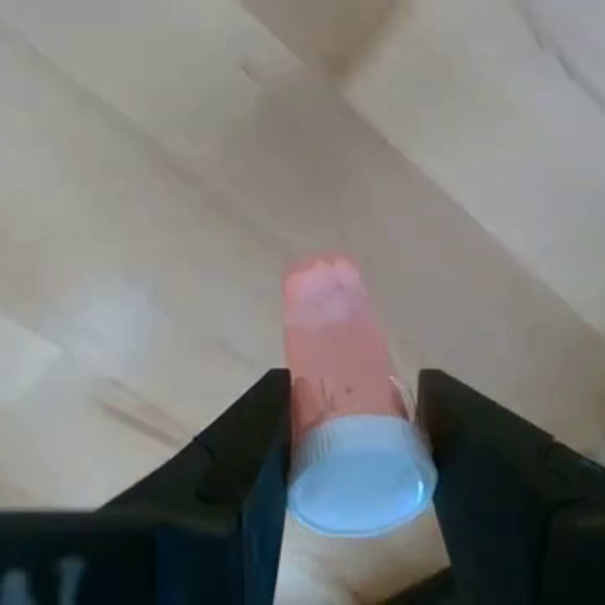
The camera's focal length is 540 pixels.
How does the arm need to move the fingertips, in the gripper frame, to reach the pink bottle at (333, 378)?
Left: 0.5 centimetres, up: 0.7 centimetres and back: 0.7 centimetres

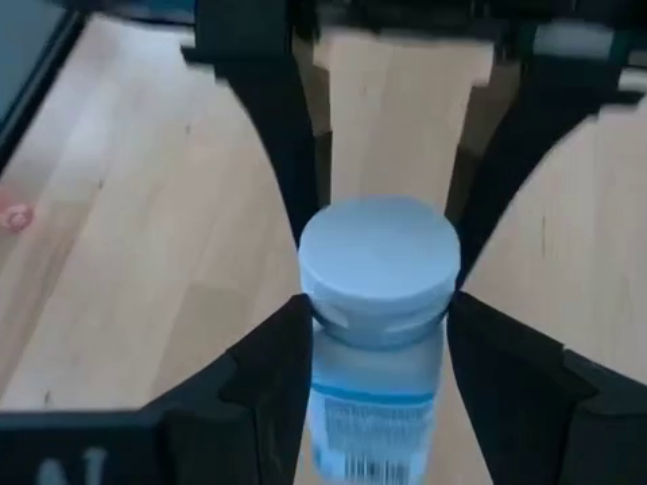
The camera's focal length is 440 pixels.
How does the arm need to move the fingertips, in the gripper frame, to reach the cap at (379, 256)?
Left: 0.3 centimetres, up: 1.9 centimetres and back: 0.7 centimetres

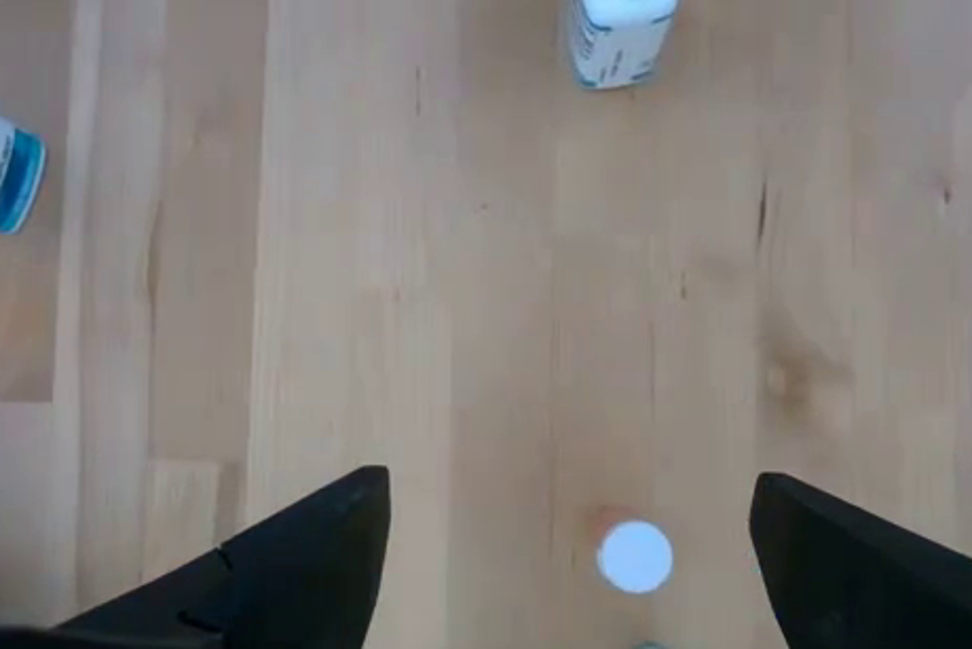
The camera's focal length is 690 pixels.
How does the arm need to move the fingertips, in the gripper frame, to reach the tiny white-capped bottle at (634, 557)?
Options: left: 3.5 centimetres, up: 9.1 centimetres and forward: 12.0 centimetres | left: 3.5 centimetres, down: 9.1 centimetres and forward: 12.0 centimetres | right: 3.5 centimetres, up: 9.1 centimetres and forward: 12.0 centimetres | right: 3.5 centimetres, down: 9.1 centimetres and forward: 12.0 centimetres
right: 3.5 centimetres, down: 9.1 centimetres and forward: 12.0 centimetres

